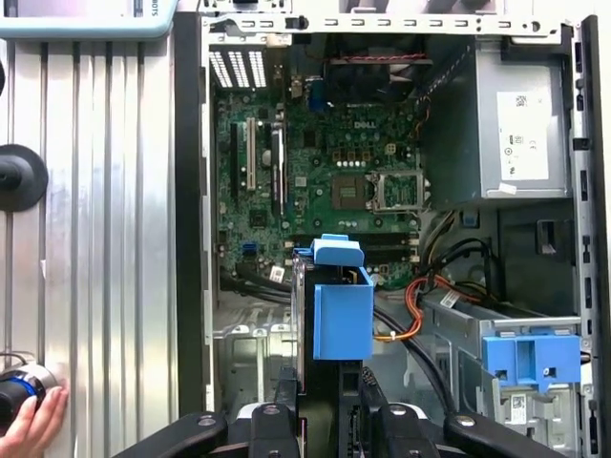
- Depth to the motherboard seen at (306, 174), please.
- 461 millimetres
- How wide must the gripper open to fit around the blue bracket seen at (537, 362)?
- 42 millimetres
- Estimate depth: the blue bracket seen at (537, 362).
- 310 millimetres
